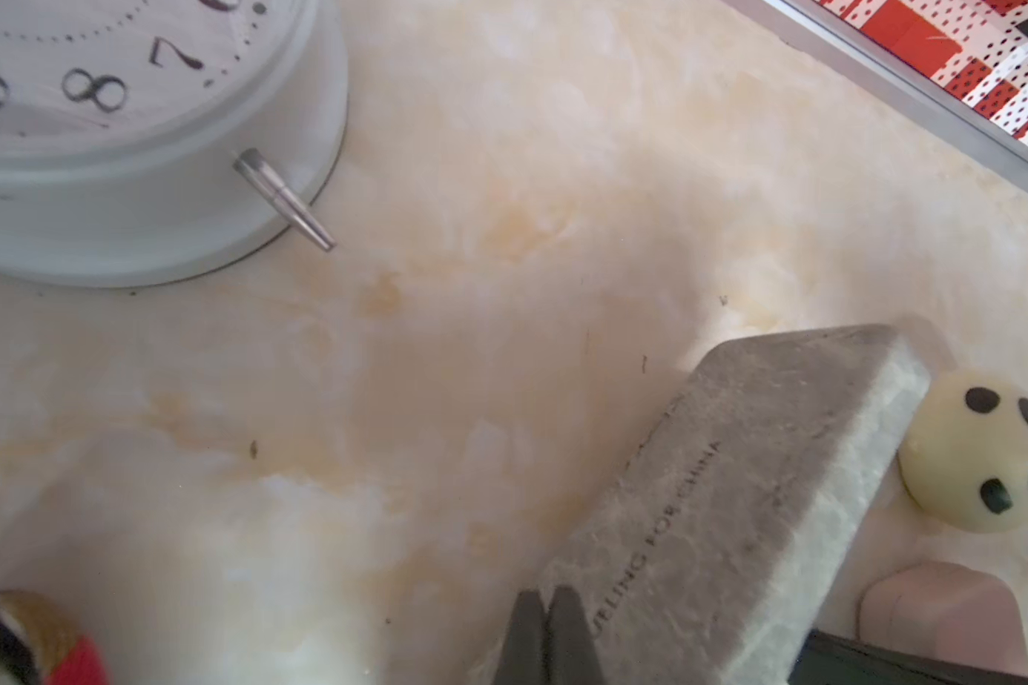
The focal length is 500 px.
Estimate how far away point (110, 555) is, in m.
0.121
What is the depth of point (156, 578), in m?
0.123
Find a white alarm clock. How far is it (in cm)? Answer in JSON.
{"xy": [56, 87], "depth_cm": 9.3}
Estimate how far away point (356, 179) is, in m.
0.154
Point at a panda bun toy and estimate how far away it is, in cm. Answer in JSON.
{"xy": [980, 454], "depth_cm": 21.0}
